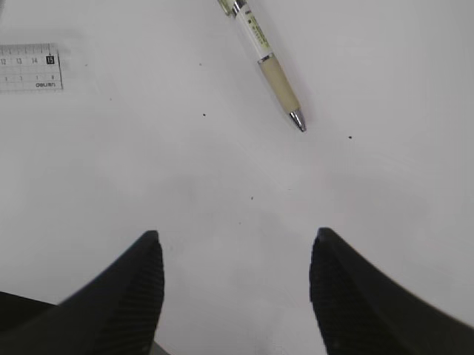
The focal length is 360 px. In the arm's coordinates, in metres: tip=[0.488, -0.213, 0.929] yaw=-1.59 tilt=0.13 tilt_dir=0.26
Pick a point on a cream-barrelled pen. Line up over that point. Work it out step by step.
Cream-barrelled pen: at (270, 72)
Going straight down, the gripper lands at: (238, 142)
Offset right in the image ≈ 0.020 m
Offset up in the image ≈ 0.046 m
Image right, in the arm's axes = (cos(yaw), sin(yaw)) = (cos(-1.59), sin(-1.59)) = (-0.019, -1.000)
Image up, in the arm's axes = (-sin(yaw), cos(yaw)) = (1.000, -0.019)
Move = offset right * image right + offset up * image up = 0.020 * (-0.019, -1.000) + 0.046 * (1.000, -0.019) = (0.046, -0.021) m
Target = tip + move = (0.488, -0.213) + (0.046, -0.021) = (0.534, -0.234) m
Distance to move = sqrt(0.046^2 + (-0.021)^2) = 0.051 m
Lined up before the move (within 0.02 m)? 0.051 >= 0.02, so no
